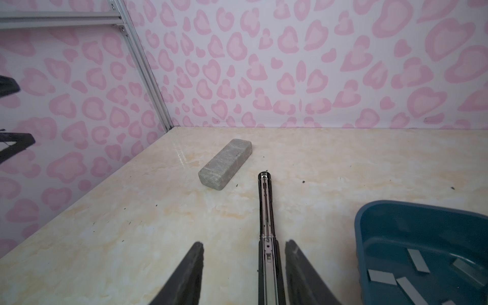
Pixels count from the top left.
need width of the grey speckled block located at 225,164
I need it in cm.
The width across the grey speckled block located at 225,164 works out to 7.0cm.
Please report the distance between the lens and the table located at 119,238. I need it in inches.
The camera sees the table located at 119,238 at a depth of 13.5in.
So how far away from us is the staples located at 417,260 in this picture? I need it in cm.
From where the picture was taken, the staples located at 417,260 is about 21.9cm away.
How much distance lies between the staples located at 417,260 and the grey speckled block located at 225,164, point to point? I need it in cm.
Going straight from the staples located at 417,260 to the grey speckled block located at 225,164 covers 34.3cm.
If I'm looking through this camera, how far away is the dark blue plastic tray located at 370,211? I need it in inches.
The dark blue plastic tray located at 370,211 sits 9.0in from the camera.
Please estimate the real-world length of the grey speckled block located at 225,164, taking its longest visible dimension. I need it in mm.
The overall length of the grey speckled block located at 225,164 works out to 164mm.
